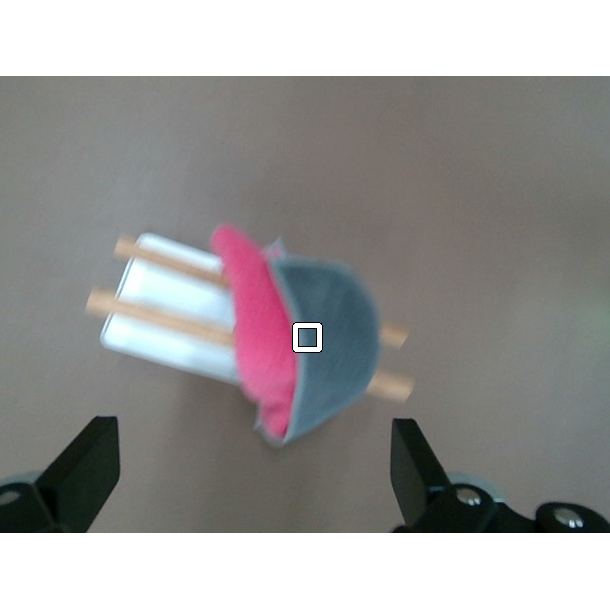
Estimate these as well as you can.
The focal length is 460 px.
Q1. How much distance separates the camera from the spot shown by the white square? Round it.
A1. 31 cm

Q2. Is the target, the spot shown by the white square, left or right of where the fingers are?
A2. right

